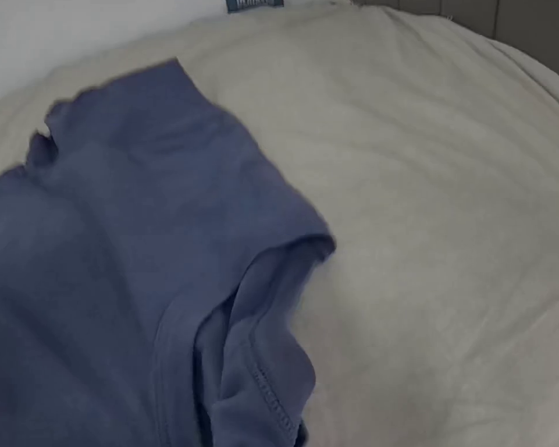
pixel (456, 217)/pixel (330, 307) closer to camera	pixel (330, 307)
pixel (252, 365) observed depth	4.6 inches
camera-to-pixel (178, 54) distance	19.3 inches
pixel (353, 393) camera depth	4.9 inches
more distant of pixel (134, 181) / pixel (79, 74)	pixel (79, 74)
